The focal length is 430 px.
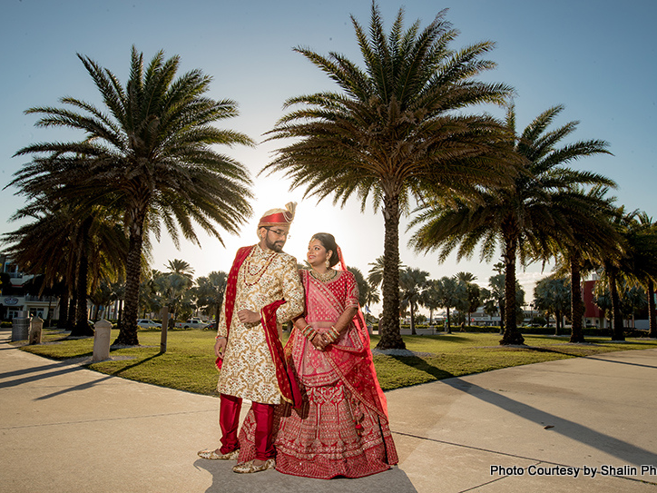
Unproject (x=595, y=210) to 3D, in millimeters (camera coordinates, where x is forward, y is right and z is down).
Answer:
(18716, 11607, -1575)

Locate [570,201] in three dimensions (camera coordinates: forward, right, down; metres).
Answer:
(18.26, 10.26, -1.92)

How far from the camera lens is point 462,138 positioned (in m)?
12.9

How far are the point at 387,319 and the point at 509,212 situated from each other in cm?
884

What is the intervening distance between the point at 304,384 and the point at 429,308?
2123 inches

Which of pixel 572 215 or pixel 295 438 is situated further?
pixel 572 215

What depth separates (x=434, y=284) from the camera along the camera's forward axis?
55132mm

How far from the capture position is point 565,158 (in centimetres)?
1815

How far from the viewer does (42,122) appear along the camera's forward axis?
14247 mm

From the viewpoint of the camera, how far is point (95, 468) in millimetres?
3105

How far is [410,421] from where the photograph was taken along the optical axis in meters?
4.79

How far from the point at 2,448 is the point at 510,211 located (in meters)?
18.5

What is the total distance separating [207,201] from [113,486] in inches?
531

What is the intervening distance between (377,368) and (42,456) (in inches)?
283

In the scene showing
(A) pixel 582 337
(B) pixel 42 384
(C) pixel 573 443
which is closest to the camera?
(C) pixel 573 443

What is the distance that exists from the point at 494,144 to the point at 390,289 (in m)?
5.37

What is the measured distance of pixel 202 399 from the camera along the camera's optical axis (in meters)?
5.89

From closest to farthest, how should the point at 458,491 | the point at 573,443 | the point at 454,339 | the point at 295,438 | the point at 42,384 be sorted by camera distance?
the point at 458,491 → the point at 295,438 → the point at 573,443 → the point at 42,384 → the point at 454,339

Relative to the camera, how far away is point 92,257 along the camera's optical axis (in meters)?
20.9

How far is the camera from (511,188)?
43.5 feet

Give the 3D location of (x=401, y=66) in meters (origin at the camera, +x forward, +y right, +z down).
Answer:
(13.11, 2.23, -5.49)

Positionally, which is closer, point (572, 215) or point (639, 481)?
point (639, 481)
